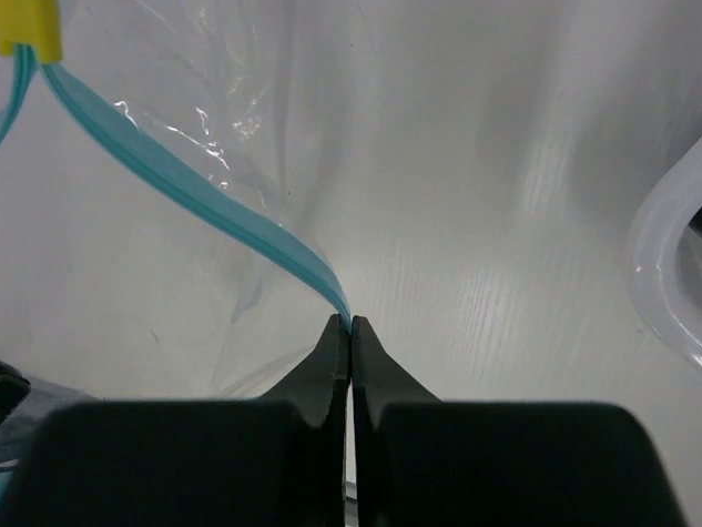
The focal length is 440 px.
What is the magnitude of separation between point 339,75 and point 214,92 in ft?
0.267

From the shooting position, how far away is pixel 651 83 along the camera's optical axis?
0.657 feet

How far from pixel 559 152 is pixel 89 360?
39.5 cm

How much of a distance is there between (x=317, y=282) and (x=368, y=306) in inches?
1.46

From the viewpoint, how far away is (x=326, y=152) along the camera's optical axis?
0.257 m

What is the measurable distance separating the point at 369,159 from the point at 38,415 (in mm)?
409

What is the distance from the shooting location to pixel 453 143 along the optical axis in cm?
23.5

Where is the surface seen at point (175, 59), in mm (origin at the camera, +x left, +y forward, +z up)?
(108, 268, 126)

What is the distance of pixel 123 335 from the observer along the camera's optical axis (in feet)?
1.161

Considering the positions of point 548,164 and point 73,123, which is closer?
point 548,164

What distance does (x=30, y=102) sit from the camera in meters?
0.311

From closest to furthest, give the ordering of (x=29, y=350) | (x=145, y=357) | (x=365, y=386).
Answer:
1. (x=365, y=386)
2. (x=145, y=357)
3. (x=29, y=350)

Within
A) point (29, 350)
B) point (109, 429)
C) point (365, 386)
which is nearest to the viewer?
point (109, 429)

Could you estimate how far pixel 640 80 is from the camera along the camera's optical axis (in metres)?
0.201

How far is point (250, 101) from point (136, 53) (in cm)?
8.3

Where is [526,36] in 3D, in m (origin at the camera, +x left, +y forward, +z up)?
(-0.085, 0.210, 0.111)

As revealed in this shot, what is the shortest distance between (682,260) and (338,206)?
0.186 metres

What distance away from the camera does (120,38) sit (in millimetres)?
275

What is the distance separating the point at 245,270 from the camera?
29.9 centimetres

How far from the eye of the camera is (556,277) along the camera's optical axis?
239 millimetres

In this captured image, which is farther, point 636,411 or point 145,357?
point 145,357

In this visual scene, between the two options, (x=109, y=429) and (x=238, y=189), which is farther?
(x=238, y=189)

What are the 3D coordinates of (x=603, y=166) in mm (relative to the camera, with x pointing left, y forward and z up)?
(-127, 216, 49)
